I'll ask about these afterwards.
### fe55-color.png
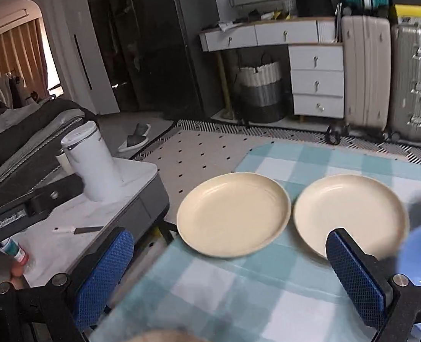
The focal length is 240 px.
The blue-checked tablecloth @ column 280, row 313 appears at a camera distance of 0.8 feet.
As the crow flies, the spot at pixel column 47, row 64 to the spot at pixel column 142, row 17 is 10.4 feet.
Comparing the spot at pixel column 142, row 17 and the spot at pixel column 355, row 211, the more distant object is the spot at pixel column 142, row 17.
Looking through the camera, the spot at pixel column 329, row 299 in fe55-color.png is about 0.8 feet away.
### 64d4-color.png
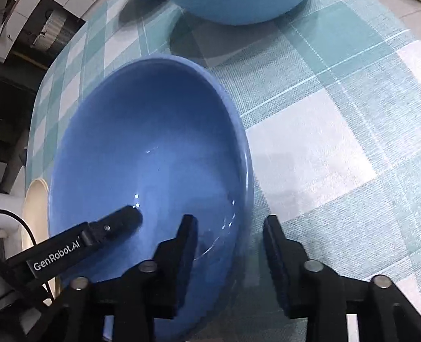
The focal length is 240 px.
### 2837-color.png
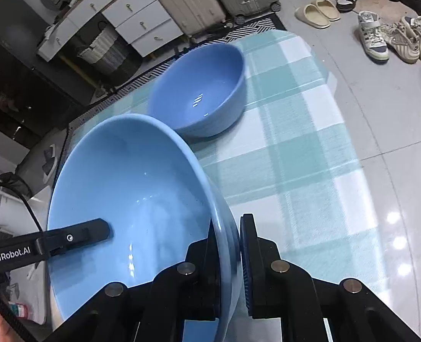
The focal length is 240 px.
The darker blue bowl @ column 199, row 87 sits 1.3 feet from the camera.
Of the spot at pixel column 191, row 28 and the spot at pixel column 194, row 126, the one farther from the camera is the spot at pixel column 191, row 28.
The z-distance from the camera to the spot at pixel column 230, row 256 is 0.3 feet.
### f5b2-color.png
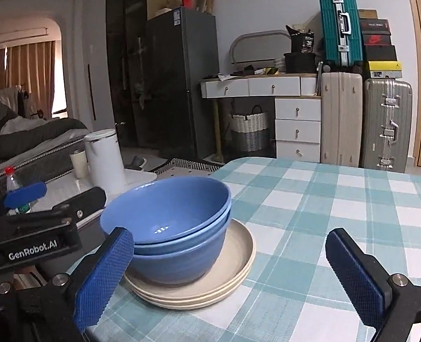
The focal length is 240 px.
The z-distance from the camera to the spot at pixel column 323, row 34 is 4.5 feet.
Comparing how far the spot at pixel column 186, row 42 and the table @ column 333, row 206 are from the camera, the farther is the spot at pixel column 186, row 42.
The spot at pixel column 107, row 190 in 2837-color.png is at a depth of 0.6 feet.
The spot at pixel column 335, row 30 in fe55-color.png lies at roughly 3.4 feet from the camera.
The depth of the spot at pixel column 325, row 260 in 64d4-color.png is 0.4 feet.
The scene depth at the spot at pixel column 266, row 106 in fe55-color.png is 5.3 feet.
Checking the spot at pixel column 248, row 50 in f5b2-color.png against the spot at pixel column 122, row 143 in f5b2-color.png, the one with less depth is the spot at pixel column 248, row 50 in f5b2-color.png.
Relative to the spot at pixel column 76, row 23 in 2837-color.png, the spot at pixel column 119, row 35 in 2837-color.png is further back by 0.9 feet.
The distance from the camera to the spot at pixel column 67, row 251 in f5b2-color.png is 0.4 feet.
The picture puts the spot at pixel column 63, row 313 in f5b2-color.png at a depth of 0.2 feet.
